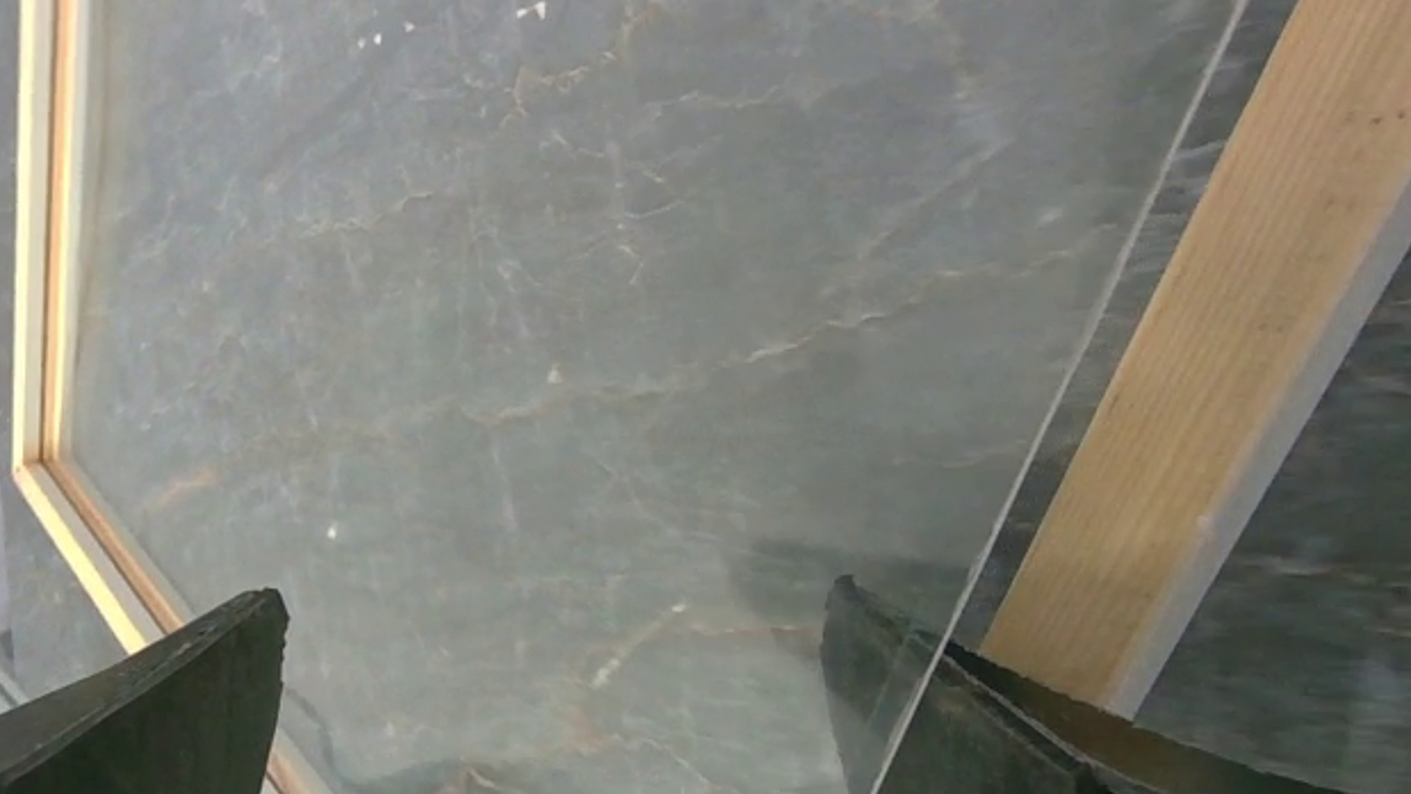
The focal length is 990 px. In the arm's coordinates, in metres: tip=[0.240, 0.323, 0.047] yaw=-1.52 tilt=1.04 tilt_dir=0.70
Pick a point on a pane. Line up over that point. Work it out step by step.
Pane: at (607, 242)
Going straight down, the gripper lands at: (731, 567)
Offset right in the image ≈ -0.031 m
Offset up in the image ≈ 0.061 m
Image right, in the arm's axes = (cos(yaw), sin(yaw)) = (cos(-1.52), sin(-1.52)) = (0.051, -0.999)
Image up, in the arm's axes = (-sin(yaw), cos(yaw)) = (0.999, 0.051)
Move = offset right · image right + offset up · image up = -0.031 · (0.051, -0.999) + 0.061 · (0.999, 0.051) = (0.059, 0.034) m
Goal = tip + move = (0.240, 0.323) + (0.059, 0.034) = (0.299, 0.357) m
Distance to move = √(0.059² + 0.034²) = 0.068 m
Lined up already (within 0.02 m)? 0.068 ≥ 0.02, so no
